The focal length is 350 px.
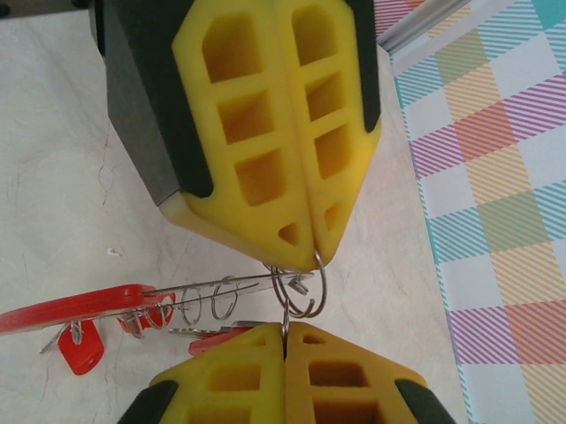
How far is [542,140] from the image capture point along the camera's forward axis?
0.563 metres

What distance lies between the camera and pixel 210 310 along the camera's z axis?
301 millimetres

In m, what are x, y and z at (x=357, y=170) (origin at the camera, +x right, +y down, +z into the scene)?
(0.018, -0.010, 0.081)

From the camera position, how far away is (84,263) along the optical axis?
24.5cm

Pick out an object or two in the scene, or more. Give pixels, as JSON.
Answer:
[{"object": "keyring", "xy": [301, 313]}, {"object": "red-headed key", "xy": [217, 337]}]

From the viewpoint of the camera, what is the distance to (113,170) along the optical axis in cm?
27.9

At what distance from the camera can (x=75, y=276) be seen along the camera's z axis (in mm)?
239

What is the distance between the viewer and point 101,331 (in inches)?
9.43

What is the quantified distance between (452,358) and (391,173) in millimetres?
319

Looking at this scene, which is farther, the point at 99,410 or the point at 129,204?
the point at 129,204

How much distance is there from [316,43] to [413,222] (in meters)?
0.584

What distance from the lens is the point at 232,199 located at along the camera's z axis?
0.065 m

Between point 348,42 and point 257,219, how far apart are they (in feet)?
0.135

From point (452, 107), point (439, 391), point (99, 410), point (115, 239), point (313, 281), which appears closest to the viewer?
point (99, 410)

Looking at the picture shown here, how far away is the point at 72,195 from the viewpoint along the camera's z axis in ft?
0.830

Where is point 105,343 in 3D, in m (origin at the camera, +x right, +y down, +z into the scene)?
(-0.120, 0.090, 0.240)

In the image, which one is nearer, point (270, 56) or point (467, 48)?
point (270, 56)

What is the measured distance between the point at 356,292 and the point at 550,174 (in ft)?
1.264
